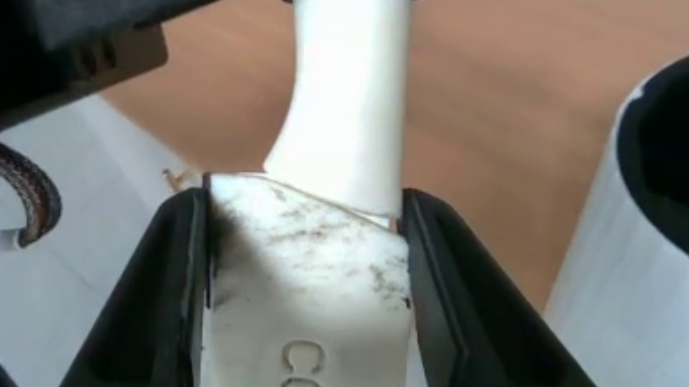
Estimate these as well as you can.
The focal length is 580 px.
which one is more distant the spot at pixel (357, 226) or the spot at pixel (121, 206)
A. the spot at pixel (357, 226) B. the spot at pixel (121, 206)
B
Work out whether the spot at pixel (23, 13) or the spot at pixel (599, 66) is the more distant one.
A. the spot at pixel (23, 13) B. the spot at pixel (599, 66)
B
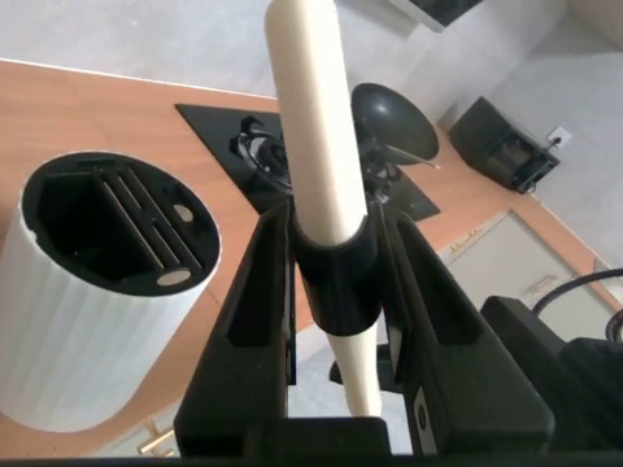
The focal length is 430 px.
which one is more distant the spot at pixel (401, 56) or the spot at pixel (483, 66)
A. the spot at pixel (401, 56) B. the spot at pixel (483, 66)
B
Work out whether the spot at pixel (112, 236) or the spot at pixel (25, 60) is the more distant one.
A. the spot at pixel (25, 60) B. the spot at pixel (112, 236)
A
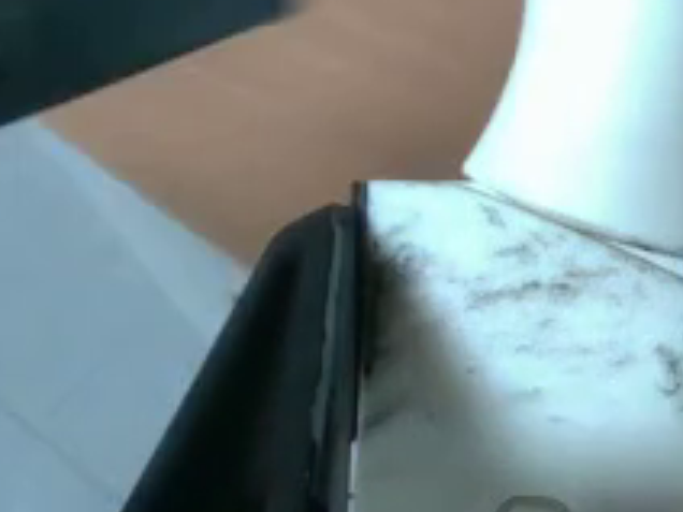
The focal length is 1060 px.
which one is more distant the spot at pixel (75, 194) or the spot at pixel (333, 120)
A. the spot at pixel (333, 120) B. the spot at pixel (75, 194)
B
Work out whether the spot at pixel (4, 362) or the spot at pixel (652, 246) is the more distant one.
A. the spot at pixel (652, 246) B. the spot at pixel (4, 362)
B
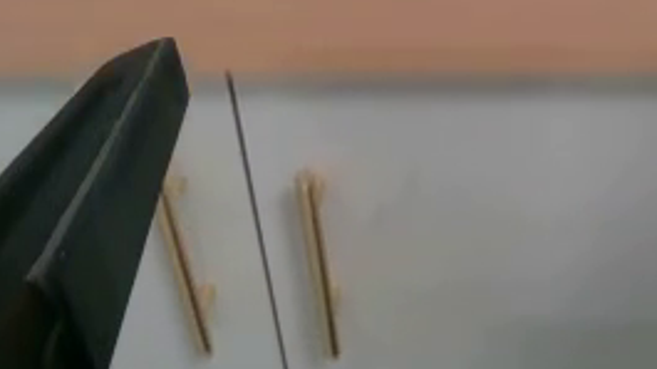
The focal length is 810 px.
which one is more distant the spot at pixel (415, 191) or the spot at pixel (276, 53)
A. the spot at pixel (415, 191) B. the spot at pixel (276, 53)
A
